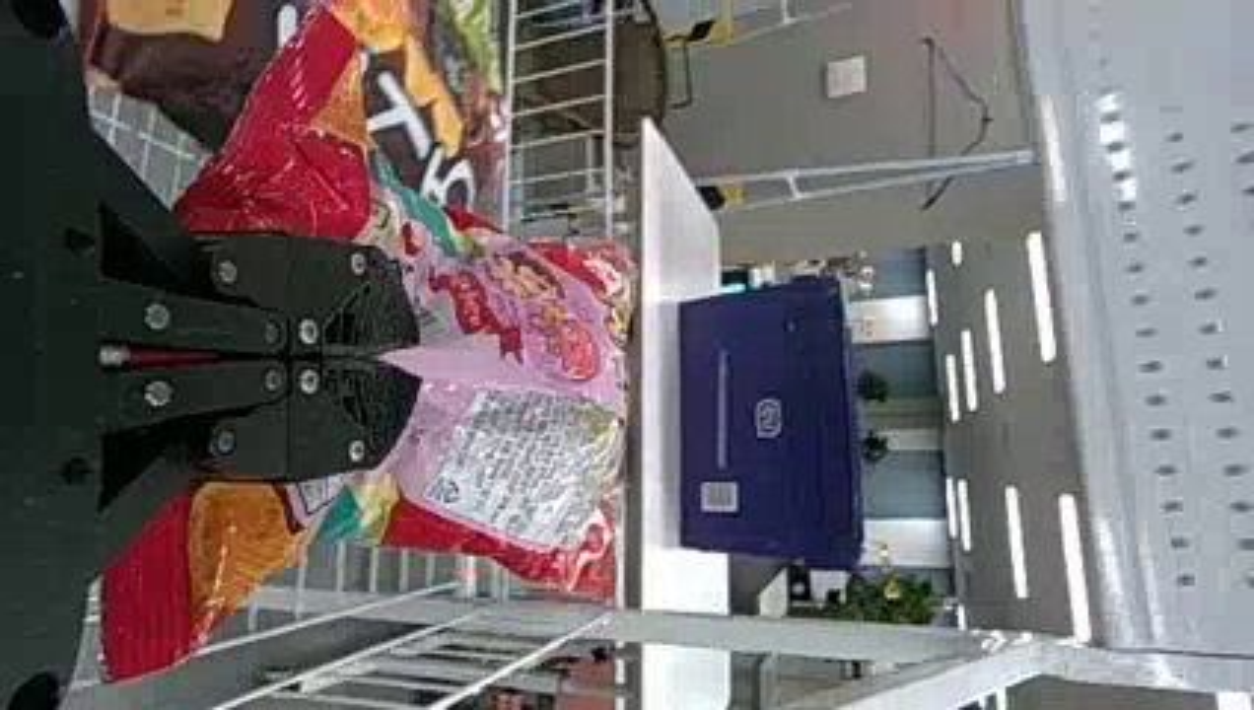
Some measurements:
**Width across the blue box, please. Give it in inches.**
about 12.7 inches

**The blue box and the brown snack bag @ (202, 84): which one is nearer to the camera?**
the brown snack bag

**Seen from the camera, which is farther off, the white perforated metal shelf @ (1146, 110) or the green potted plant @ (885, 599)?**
the green potted plant

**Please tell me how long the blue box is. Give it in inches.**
about 19.3 inches

